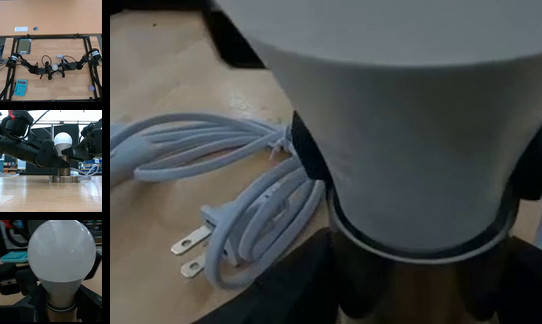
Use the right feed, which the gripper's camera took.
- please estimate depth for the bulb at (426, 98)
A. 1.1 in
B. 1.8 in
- B
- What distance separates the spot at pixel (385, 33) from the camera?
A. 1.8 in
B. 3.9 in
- A
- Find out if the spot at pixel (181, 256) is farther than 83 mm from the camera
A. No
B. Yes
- B
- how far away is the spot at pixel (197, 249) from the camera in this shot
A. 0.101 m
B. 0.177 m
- B
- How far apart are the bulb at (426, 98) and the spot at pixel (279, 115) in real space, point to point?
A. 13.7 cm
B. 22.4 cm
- B
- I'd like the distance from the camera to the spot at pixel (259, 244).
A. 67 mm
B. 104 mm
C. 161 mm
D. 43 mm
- C
